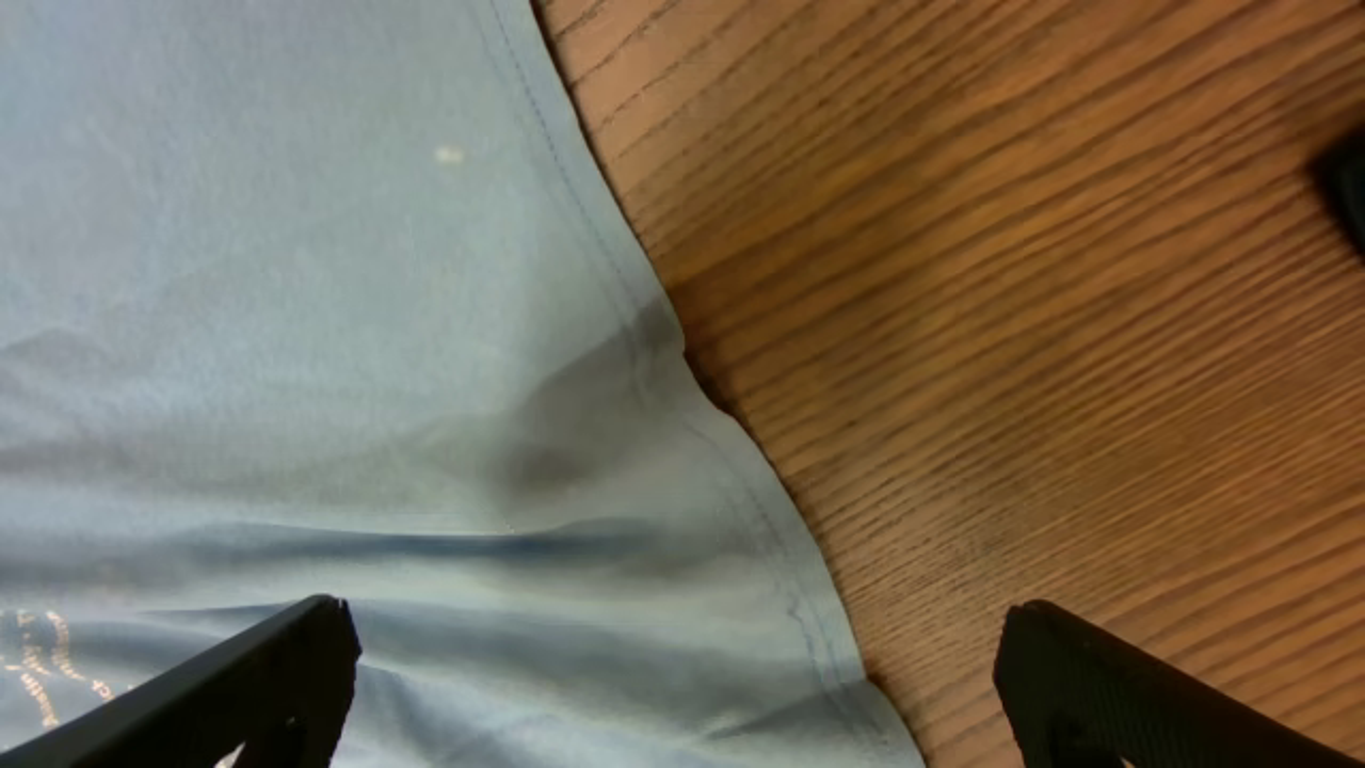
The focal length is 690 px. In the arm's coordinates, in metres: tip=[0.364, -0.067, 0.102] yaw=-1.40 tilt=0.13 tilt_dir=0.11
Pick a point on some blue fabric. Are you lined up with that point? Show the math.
Blue fabric: at (352, 397)
Where the gripper would land: (675, 387)
Offset right in the picture: about -0.096 m
Offset up in the picture: about -0.005 m
Picture right, in the arm's axes = (cos(yaw), sin(yaw)) = (cos(-1.40), sin(-1.40)) = (0.170, -0.985)
Picture up, in the arm's axes = (-sin(yaw), cos(yaw)) = (0.985, 0.170)
Move = offset right * picture right + offset up * picture up = -0.096 * (0.170, -0.985) + (-0.005) * (0.985, 0.170) = (-0.021, 0.094) m
Goal = tip + move = (0.364, -0.067) + (-0.021, 0.094) = (0.343, 0.027) m
Length of the move = sqrt((-0.021)^2 + 0.094^2) = 0.096 m
Lined up (within 0.02 m)? 0.096 >= 0.02, so no
